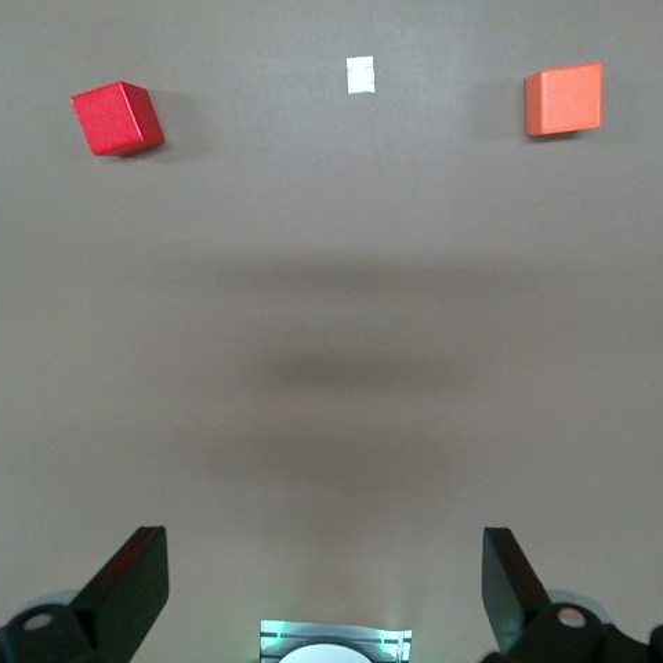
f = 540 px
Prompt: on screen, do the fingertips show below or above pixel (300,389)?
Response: The fingertips appear below pixel (300,389) in the frame.

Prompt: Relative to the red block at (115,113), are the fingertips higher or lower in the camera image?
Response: In the camera image, the fingertips appear lower than the red block at (115,113).

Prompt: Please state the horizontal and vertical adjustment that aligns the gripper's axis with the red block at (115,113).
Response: The in-plane displacement from the gripper axis to the red block at (115,113) amounts to 19.6 centimetres left and 22.4 centimetres up.

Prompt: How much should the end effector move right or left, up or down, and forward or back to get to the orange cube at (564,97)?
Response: To get to the orange cube at (564,97): 17.6 centimetres right, 23.3 centimetres up and 29.1 centimetres forward.

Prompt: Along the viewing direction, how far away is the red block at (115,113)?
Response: The red block at (115,113) sits about 44.6 centimetres away.

